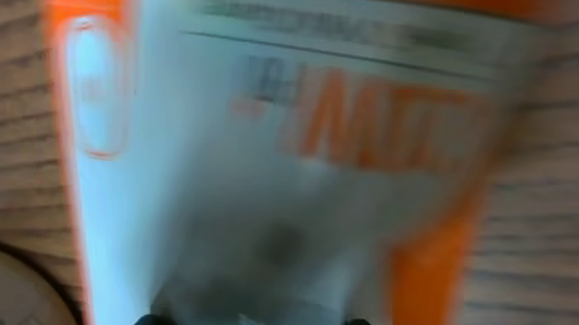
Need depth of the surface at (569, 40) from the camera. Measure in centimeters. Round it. The surface at (569, 40) sits about 10 centimeters away.
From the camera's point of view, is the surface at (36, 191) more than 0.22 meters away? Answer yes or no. no
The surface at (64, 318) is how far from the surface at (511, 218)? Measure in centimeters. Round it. Just about 14 centimeters.
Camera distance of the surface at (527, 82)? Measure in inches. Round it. Maybe 4 inches.
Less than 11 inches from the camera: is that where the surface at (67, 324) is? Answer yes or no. yes
